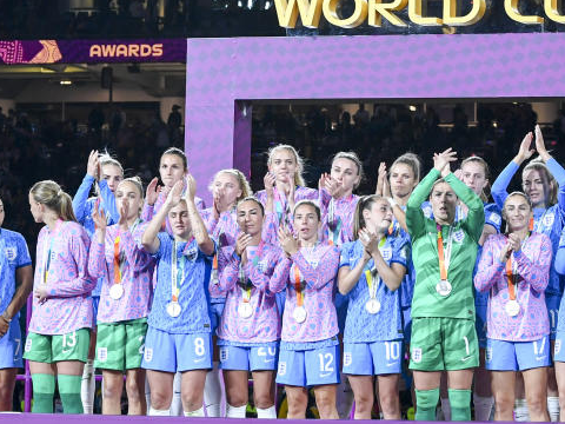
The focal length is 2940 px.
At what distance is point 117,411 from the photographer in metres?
16.9

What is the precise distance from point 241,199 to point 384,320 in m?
1.08

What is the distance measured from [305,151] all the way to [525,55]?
2601cm

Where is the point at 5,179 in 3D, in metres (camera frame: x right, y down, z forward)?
(-4.37, -0.51, 46.50)

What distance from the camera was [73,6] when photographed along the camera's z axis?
5516cm

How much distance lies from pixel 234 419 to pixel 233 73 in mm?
7461

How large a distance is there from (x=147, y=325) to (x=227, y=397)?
614mm

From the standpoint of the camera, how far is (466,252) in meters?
15.5

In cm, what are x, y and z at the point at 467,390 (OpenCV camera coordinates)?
(99, 95, 1565)

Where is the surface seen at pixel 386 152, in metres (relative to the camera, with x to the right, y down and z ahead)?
(1.50, -0.86, 42.37)

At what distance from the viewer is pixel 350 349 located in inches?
626

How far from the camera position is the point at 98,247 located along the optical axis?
16.7 metres

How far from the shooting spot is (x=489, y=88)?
17721 millimetres

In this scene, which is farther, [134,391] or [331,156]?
[331,156]

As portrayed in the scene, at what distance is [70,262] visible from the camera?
672 inches

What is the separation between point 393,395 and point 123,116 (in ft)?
112

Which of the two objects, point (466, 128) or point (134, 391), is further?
point (466, 128)

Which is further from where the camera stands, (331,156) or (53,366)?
(331,156)

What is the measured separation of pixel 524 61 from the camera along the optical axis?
17687 millimetres

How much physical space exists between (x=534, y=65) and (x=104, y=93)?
3770cm

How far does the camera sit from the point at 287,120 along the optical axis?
147ft
